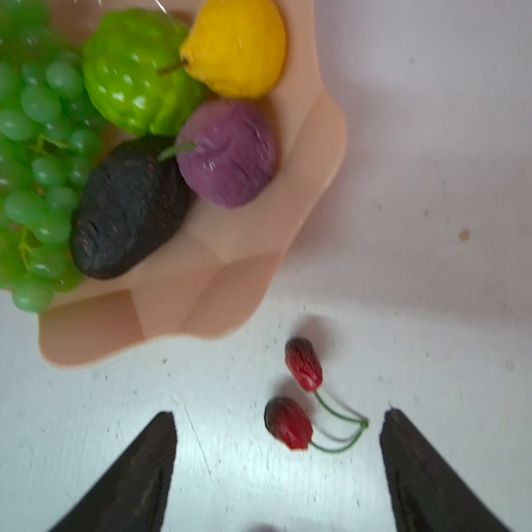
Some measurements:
Prompt: fingertips to the yellow fruit, full move in tool frame pls
Response: 2.0 cm to the left; 10.0 cm up; 12.6 cm forward

Prompt: What 3D move, in the hand's own frame, puts the fingertips on the purple ball?
Response: 2.5 cm to the left; 5.2 cm up; 11.1 cm forward

Prompt: Given the gripper's current pointing direction, how far ahead of the fingertips is the peach-pink fruit bowl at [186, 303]?
Response: ~9.0 cm

Prompt: Exercise: find the lateral displacement from the fingertips to the peach-pink fruit bowl.
Response: 5.2 cm to the left

